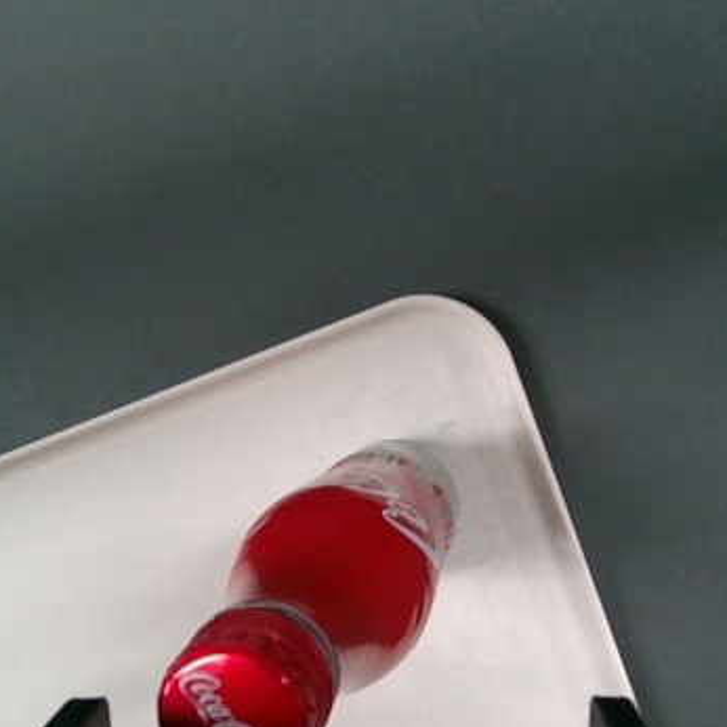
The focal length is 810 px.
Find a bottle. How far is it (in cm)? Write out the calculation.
Location: (333, 580)
Edges: (242, 546), (375, 678)
Apparent size = sqrt((375 - 242)^2 + (678 - 546)^2) = 187 px
Real size ≈ 4.5 cm
Distance = focal length * real size / apparent size = 810 * 4.5 / 187 = 19.5 cm
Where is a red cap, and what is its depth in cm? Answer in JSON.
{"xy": [248, 692], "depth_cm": 14.1}
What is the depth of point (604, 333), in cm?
29.7
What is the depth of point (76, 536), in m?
0.33
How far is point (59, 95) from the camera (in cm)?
31.2
